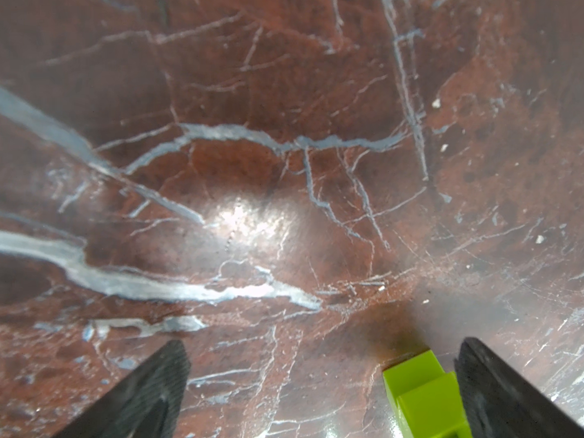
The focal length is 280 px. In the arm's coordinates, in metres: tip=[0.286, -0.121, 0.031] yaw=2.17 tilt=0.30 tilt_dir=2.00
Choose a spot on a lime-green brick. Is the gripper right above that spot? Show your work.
Lime-green brick: at (423, 390)
Where the gripper would land: (307, 303)
Offset right in the image ~ 0.058 m
Offset up in the image ~ -0.065 m
Image right, in the arm's axes = (cos(yaw), sin(yaw)) = (cos(2.17), sin(2.17)) = (-0.564, 0.826)
Image up, in the arm's axes = (-sin(yaw), cos(yaw)) = (-0.826, -0.564)
Move = offset right * image right + offset up * image up = 0.058 * (-0.564, 0.826) + (-0.065) * (-0.826, -0.564) = (0.021, 0.085) m
New position = tip + move = (0.286, -0.121) + (0.021, 0.085) = (0.307, -0.036) m
Distance to move = sqrt(0.021**2 + 0.085**2) = 0.088 m
Lined up (within 0.02 m)? 0.088 >= 0.02, so no
